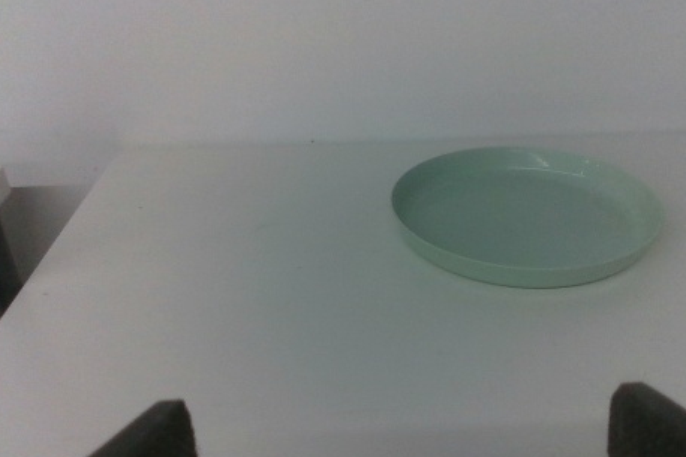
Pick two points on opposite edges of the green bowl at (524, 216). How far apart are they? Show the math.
True span ≈ 18.5 cm
Opposite edges: (397, 217), (662, 217)
Span in pixels = 662 - 397 = 265 px
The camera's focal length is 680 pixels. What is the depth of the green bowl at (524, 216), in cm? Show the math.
Distance from the camera = focal length · true span / span in pixels = 680 · 18.5 / 265 = 47.5 cm
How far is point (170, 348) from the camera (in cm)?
37.8
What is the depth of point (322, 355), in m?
0.370
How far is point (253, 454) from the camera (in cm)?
31.1
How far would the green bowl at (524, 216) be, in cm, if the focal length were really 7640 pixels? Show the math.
Distance from the camera = focal length · true span / span in pixels = 7640 · 18.5 / 265 = 533.4 cm
